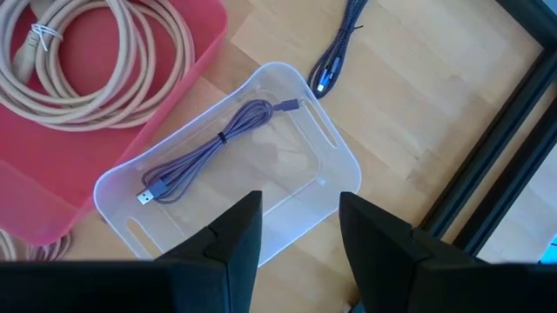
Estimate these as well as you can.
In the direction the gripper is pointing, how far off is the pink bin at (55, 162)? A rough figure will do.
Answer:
17 cm.
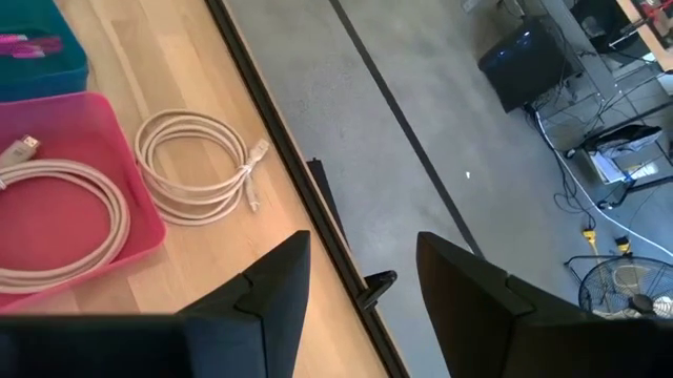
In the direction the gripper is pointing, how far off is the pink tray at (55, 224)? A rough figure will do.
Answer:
23 cm.
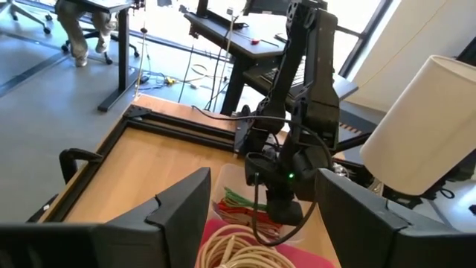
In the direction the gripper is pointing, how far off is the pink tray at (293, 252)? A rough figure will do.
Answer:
25 cm.
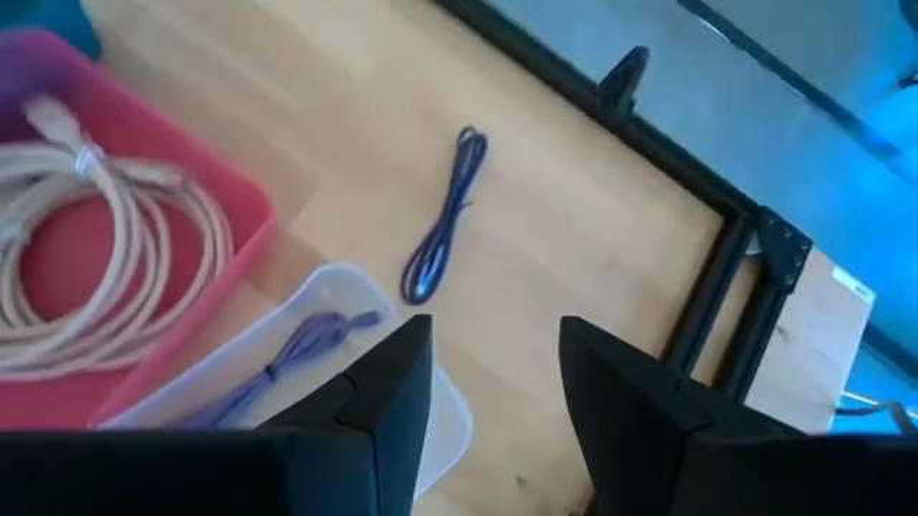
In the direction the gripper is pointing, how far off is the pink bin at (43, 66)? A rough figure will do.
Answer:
22 cm.
